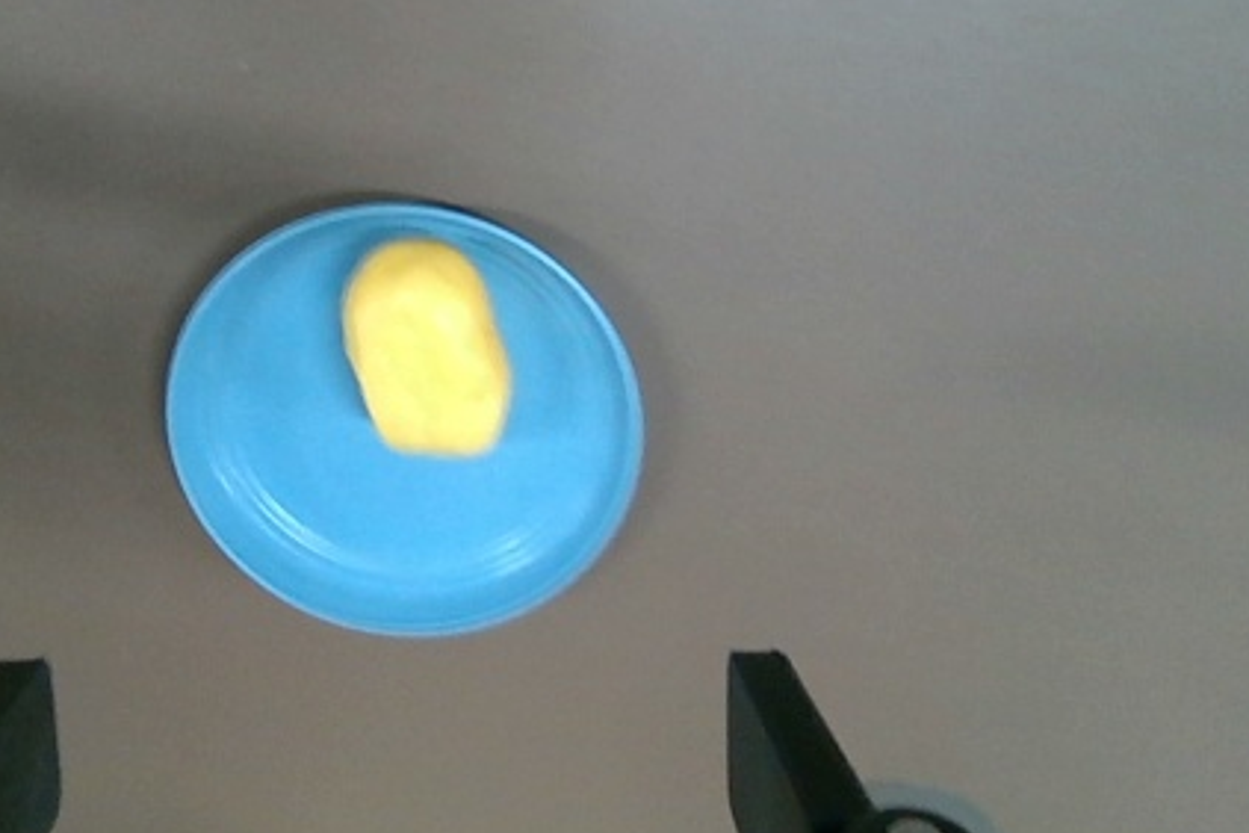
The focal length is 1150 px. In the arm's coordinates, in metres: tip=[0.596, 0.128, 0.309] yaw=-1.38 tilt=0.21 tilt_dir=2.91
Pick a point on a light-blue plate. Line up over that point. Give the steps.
Light-blue plate: at (373, 536)
Spot straight below the gripper: (498, 172)
Gap right in the picture ≈ -0.057 m
Gap up in the picture ≈ -0.166 m
Picture right, in the arm's axes = (cos(yaw), sin(yaw)) = (cos(-1.38), sin(-1.38)) = (0.190, -0.982)
Picture up, in the arm's axes = (-sin(yaw), cos(yaw)) = (0.982, 0.190)
Move = gap right × picture right + gap up × picture up = -0.057 × (0.190, -0.982) + (-0.166) × (0.982, 0.190) = (-0.174, 0.024) m
Target = tip + move = (0.596, 0.128) + (-0.174, 0.024) = (0.422, 0.152) m
Length of the move = √((-0.174)² + 0.024²) = 0.176 m
Lined up before moving (within 0.02 m)? 0.176 ≥ 0.02, so no
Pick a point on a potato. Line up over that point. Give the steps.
Potato: at (423, 344)
Spot straight below the gripper: (498, 172)
Gap right in the picture ≈ -0.026 m
Gap up in the picture ≈ -0.053 m
Picture right, in the arm's axes = (cos(yaw), sin(yaw)) = (cos(-1.38), sin(-1.38)) = (0.190, -0.982)
Picture up, in the arm's axes = (-sin(yaw), cos(yaw)) = (0.982, 0.190)
Move = gap right × picture right + gap up × picture up = -0.026 × (0.190, -0.982) + (-0.053) × (0.982, 0.190) = (-0.057, 0.015) m
Target = tip + move = (0.596, 0.128) + (-0.057, 0.015) = (0.539, 0.143) m
Length of the move = √((-0.057)² + 0.015²) = 0.059 m
Lined up before moving (within 0.02 m)? 0.059 ≥ 0.02, so no
